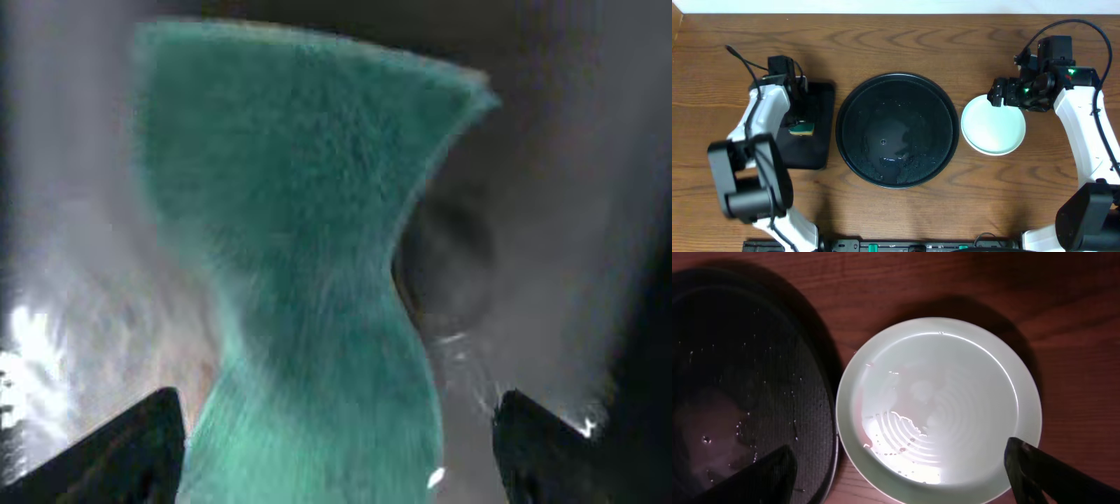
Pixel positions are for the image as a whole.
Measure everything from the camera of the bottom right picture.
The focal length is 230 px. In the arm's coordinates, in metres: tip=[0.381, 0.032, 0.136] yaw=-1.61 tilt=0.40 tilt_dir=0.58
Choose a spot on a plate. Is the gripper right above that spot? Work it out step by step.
Plate: at (938, 406)
Going straight down, the gripper lands at: (927, 397)
Offset right in the image ~ 0.010 m
Offset up in the image ~ -0.009 m
Image right, in the arm's axes = (cos(yaw), sin(yaw)) = (cos(-1.61), sin(-1.61)) = (-0.039, -0.999)
Image up, in the arm's axes = (-sin(yaw), cos(yaw)) = (0.999, -0.039)
Move = offset right * image right + offset up * image up = 0.010 * (-0.039, -0.999) + (-0.009) * (0.999, -0.039) = (-0.009, -0.010) m
Target = tip + move = (0.381, 0.032) + (-0.009, -0.010) = (0.372, 0.022) m
Distance to move = sqrt((-0.009)**2 + (-0.010)**2) = 0.013 m
Lined up (within 0.02 m)? 0.013 < 0.02, so yes
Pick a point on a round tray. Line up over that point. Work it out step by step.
Round tray: at (742, 392)
Going straight down, the gripper lands at: (927, 397)
Offset right in the image ~ -0.240 m
Offset up in the image ~ -0.006 m (measured parallel to the ground, though from here the point appears above the landing spot)
Image right, in the arm's axes = (cos(yaw), sin(yaw)) = (cos(-1.61), sin(-1.61)) = (-0.039, -0.999)
Image up, in the arm's axes = (-sin(yaw), cos(yaw)) = (0.999, -0.039)
Move = offset right * image right + offset up * image up = -0.240 * (-0.039, -0.999) + (-0.006) * (0.999, -0.039) = (0.003, 0.240) m
Target = tip + move = (0.381, 0.032) + (0.003, 0.240) = (0.384, 0.272) m
Distance to move = sqrt(0.003**2 + 0.240**2) = 0.240 m
Lined up before moving (within 0.02 m)? 0.240 >= 0.02, so no
